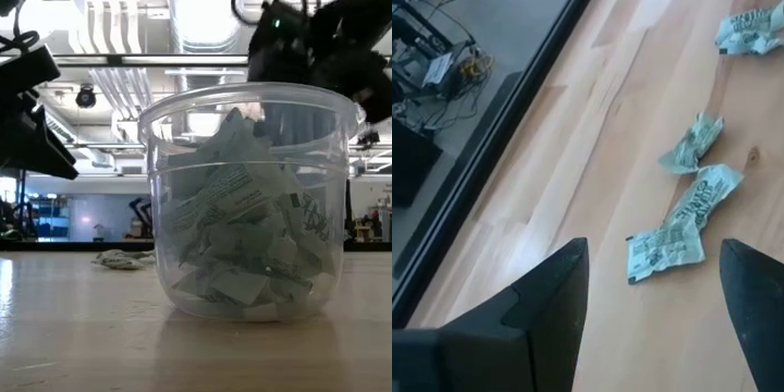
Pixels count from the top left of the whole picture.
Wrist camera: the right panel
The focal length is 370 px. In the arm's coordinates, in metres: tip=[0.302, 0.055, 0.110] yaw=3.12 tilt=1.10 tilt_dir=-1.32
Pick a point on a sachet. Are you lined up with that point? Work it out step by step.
Sachet: pixel (666, 246)
Where the gripper would land if lowered straight down: (743, 350)
Gap right in the image ≈ -0.031 m
Gap up in the image ≈ 0.061 m
Image right, in the arm's axes = (cos(yaw), sin(yaw)) = (cos(3.12), sin(3.12)) = (-1.000, 0.022)
Image up, in the arm's axes = (-sin(yaw), cos(yaw)) = (-0.022, -1.000)
Move = gap right × image right + gap up × image up = -0.031 × (-1.000, 0.022) + 0.061 × (-0.022, -1.000) = (0.030, -0.062) m
New position = tip + move = (0.302, 0.055) + (0.030, -0.062) = (0.332, -0.007) m
Distance to move = √(0.030² + (-0.062)²) = 0.069 m
Lined up (within 0.02 m)? 0.069 ≥ 0.02, so no
